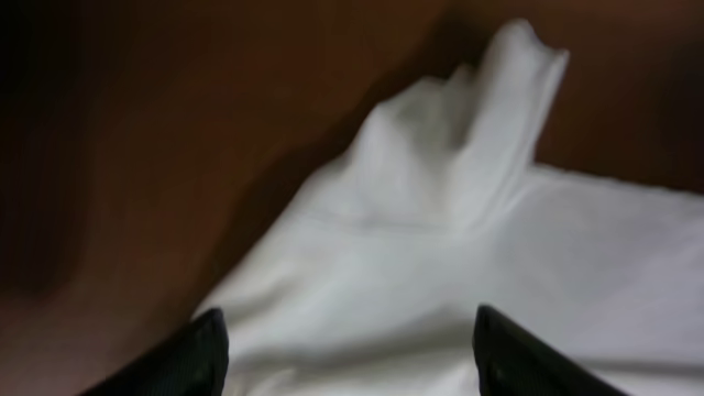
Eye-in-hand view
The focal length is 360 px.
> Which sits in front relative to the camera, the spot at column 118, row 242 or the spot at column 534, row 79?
the spot at column 118, row 242
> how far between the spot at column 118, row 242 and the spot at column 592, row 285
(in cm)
32.1cm
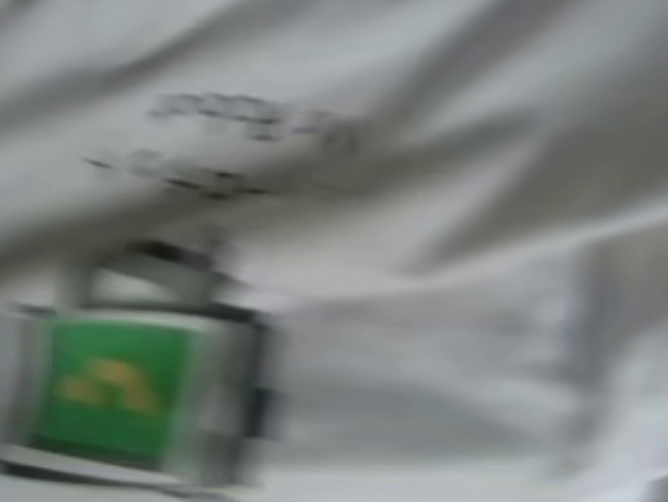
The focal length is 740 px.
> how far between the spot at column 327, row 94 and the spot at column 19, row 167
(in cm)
12.7cm
